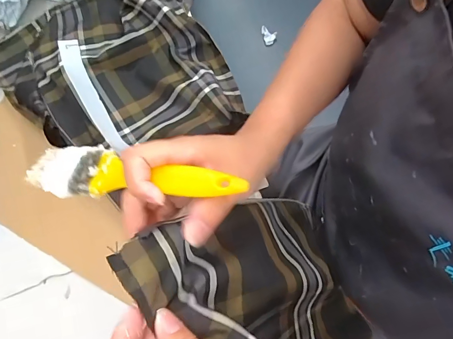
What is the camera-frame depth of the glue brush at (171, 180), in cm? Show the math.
Edge pixels: (26, 180), (244, 180)
Actual size parallel to the image plane ≈ 15.7 cm
Size in the image = 244 - 26 = 218 px
Focal length ≈ 350 px
Depth = focal length · actual size / size in the image = 350 · 15.7 / 218 = 25.2 cm
